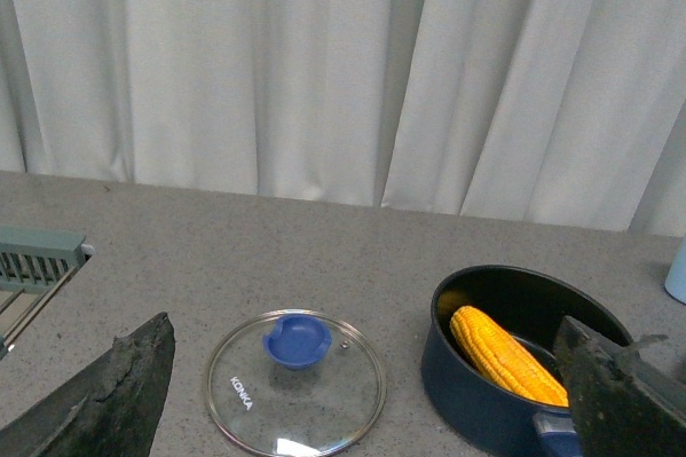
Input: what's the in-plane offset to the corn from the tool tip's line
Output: 5.7 in to the right and 8.2 in down
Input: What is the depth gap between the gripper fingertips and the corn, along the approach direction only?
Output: 8.3 in
